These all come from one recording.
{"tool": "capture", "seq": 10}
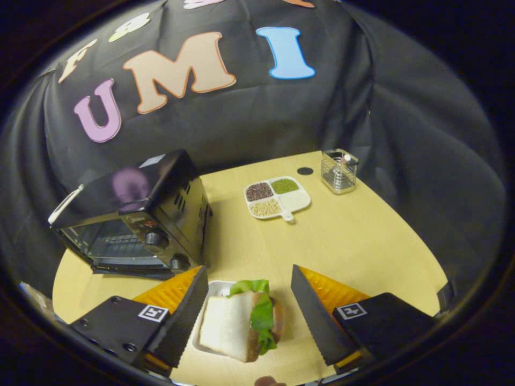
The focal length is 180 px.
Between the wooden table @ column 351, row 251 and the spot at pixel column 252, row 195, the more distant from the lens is the spot at pixel column 252, row 195.
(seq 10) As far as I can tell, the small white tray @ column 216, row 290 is 23.3 centimeters from the camera.
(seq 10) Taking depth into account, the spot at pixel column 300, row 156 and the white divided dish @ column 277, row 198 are 33.4 centimeters apart.
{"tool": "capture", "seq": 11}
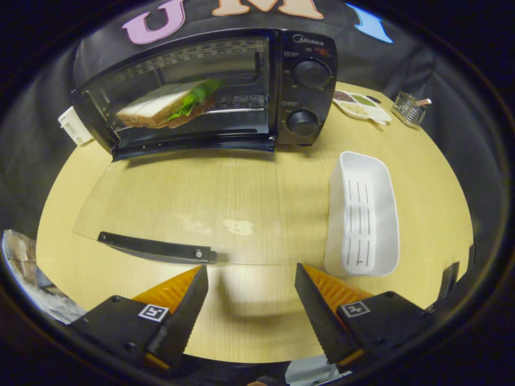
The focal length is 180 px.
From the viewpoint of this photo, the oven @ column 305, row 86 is 14.0 centimeters away.
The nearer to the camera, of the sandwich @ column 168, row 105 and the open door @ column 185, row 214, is the sandwich.
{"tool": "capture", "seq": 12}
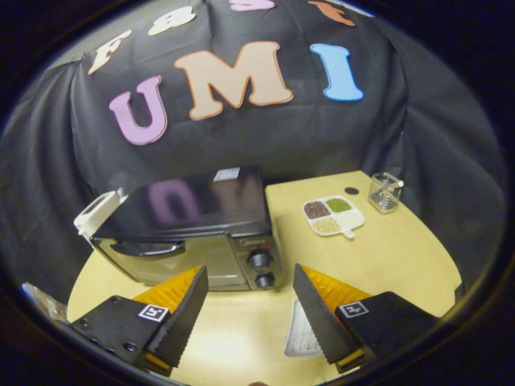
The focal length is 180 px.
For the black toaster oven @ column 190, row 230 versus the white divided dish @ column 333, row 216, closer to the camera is the black toaster oven.
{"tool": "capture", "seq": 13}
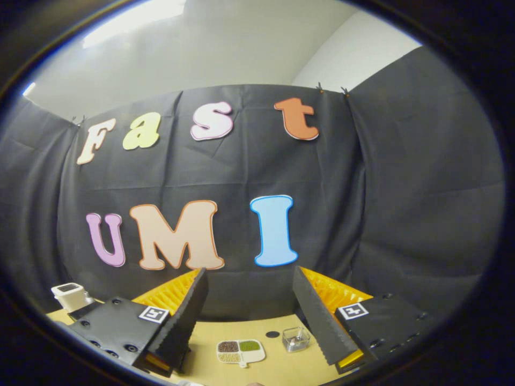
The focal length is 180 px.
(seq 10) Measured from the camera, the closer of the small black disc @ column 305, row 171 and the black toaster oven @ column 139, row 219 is the black toaster oven.
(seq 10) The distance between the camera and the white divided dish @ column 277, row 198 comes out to 44.4 centimeters.
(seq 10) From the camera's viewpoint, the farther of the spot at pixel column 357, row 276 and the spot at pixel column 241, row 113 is the spot at pixel column 241, row 113.
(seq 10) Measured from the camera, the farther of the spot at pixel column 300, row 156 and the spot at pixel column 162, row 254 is the spot at pixel column 300, row 156.
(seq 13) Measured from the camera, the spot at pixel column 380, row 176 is 63.3 centimeters away.
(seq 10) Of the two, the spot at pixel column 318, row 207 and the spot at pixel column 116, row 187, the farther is the spot at pixel column 318, row 207.
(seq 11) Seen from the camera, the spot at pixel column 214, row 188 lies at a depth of 21.6 centimeters.
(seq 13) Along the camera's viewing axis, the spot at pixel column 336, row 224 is 68.9 centimeters out.
